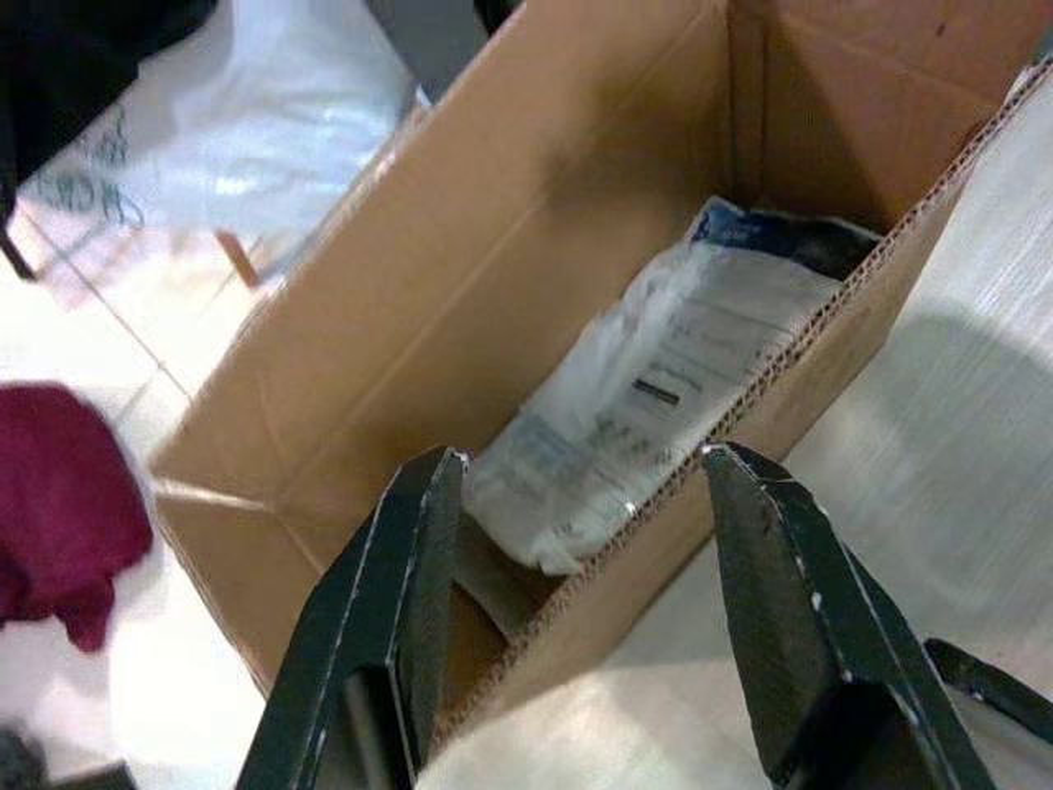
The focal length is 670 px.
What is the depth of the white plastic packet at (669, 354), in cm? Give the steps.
Actual size ~ 33.7 cm
Opposite edges: (500, 543), (792, 218)
Size in the image = sqrt((792 - 500)**2 + (543 - 218)**2) = 437 px
Distance = focal length * actual size / size in the image = 670 * 33.7 / 437 = 51.7 cm
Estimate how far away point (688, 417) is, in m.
0.485
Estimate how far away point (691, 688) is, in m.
0.600
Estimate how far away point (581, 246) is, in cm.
47.6
